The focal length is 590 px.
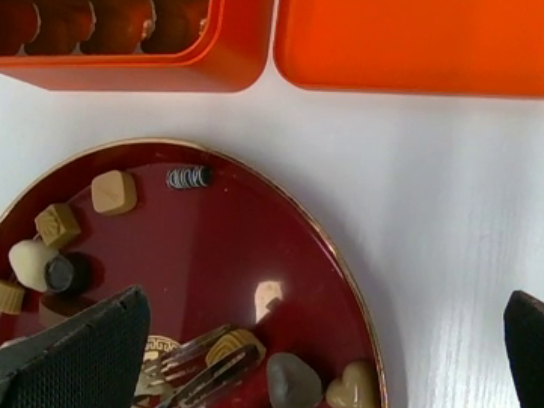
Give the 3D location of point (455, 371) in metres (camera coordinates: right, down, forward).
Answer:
(0.092, 0.084, 0.283)

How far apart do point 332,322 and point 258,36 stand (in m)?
0.163

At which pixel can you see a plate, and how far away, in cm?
(228, 235), 34.7 cm

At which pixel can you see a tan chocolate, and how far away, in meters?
[234,344], 0.330 meters

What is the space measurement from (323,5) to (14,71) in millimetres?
190

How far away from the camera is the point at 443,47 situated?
0.988ft

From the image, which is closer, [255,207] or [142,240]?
[255,207]

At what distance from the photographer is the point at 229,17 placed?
31.0 cm

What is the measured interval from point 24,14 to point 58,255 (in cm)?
14.8

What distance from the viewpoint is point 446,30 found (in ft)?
0.989

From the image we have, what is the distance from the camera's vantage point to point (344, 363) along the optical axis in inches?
12.01

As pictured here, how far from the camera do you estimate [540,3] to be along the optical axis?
0.281m

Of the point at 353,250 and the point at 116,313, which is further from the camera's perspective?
the point at 353,250

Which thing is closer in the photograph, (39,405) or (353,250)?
(39,405)

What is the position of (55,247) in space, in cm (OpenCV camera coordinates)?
(-13.8, 2.9, 39.3)

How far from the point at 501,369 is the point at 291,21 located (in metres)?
0.221

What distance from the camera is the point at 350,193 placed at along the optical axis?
1.045 ft

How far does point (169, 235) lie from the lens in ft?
1.197

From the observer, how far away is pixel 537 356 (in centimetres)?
11.9
